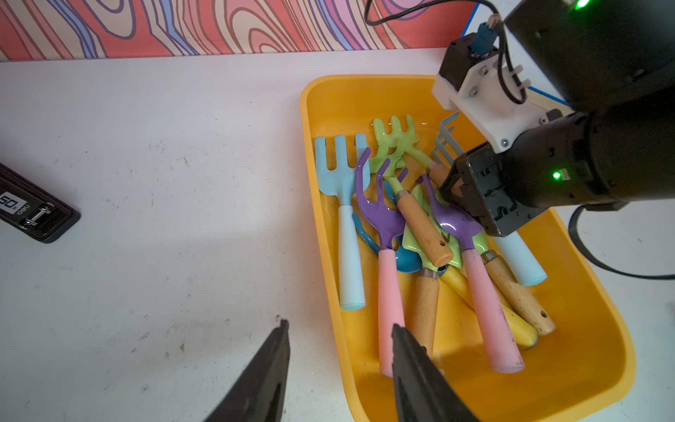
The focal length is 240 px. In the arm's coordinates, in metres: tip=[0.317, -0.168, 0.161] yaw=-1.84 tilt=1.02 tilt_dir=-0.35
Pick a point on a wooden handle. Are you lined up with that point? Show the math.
Wooden handle: pixel (526, 305)
Spot straight below the gripper: (316, 353)
Gap right in the picture ~ 0.215 m
Gap up in the picture ~ 0.041 m
Picture right, in the arm's axes = (cos(yaw), sin(yaw)) = (cos(-1.84), sin(-1.84)) = (-0.266, -0.964)
Picture up, in the arm's axes = (-sin(yaw), cos(yaw)) = (0.964, -0.266)
Move = gap right * picture right + gap up * picture up = 0.215 * (-0.266, -0.964) + 0.041 * (0.964, -0.266) = (-0.018, -0.218) m
Goal = tip + move = (0.317, -0.168) + (-0.018, -0.218) = (0.299, -0.386) m
Length of the move = sqrt((-0.018)**2 + (-0.218)**2) = 0.219 m
Lined up (within 0.02 m)? 0.219 >= 0.02, so no
